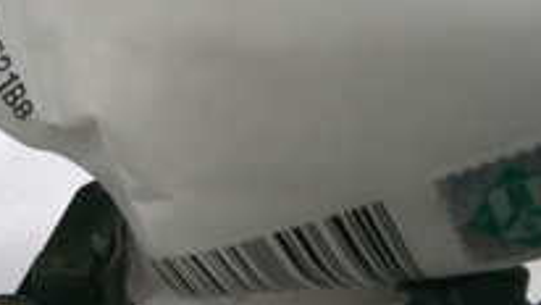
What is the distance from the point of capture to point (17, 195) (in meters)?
0.281

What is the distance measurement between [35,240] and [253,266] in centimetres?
20.6

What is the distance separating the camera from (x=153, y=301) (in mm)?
86

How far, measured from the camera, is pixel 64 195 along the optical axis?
0.272 metres

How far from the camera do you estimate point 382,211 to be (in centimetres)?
6.8

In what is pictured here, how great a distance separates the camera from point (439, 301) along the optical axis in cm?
7.9

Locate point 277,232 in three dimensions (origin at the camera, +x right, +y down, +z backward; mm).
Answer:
(1, 10, -71)

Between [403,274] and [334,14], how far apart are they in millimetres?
33

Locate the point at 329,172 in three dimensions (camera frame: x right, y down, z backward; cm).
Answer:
(0.7, 0.2, -6.7)

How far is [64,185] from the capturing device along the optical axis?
0.914 ft

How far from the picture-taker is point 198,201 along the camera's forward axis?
0.234 feet

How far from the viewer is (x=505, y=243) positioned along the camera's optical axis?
2.69 inches

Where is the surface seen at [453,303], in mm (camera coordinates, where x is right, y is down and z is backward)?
(23, 20, -76)

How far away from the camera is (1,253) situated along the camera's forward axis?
247 millimetres
